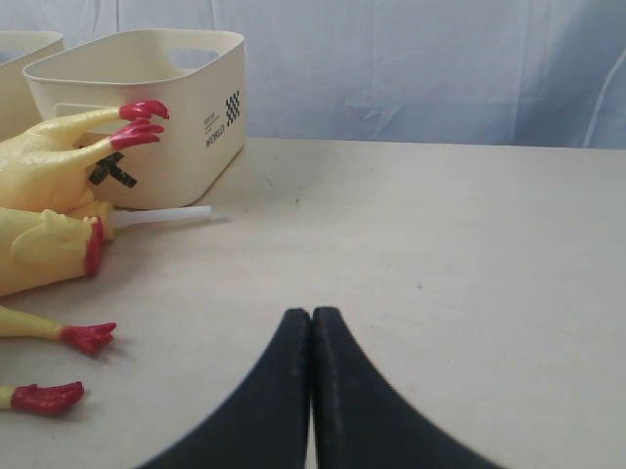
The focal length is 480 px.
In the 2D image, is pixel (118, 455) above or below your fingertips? below
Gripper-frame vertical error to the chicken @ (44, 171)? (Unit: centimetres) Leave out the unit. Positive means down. 3.8
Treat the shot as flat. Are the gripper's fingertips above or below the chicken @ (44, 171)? below
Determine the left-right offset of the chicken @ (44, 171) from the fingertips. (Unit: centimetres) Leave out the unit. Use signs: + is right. -22.2
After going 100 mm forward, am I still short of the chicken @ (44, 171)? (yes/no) yes
